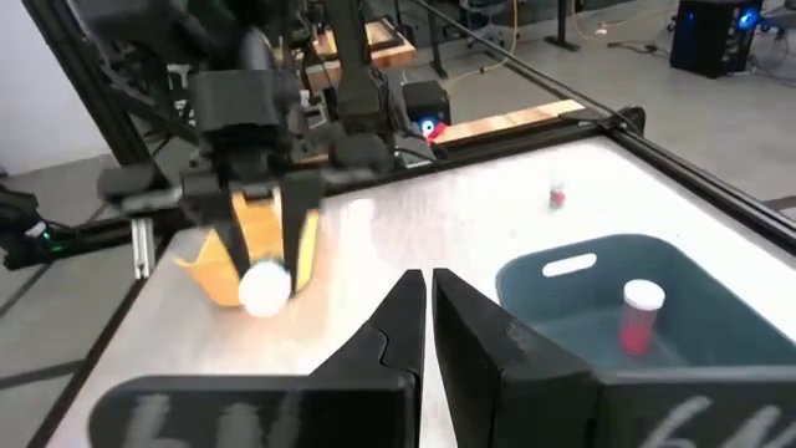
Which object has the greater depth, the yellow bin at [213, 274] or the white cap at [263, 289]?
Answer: The yellow bin
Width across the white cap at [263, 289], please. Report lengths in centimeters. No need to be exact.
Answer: About 3 centimeters
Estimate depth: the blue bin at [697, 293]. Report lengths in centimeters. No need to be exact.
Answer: About 29 centimeters
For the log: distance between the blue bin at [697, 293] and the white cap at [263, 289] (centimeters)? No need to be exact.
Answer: About 30 centimeters
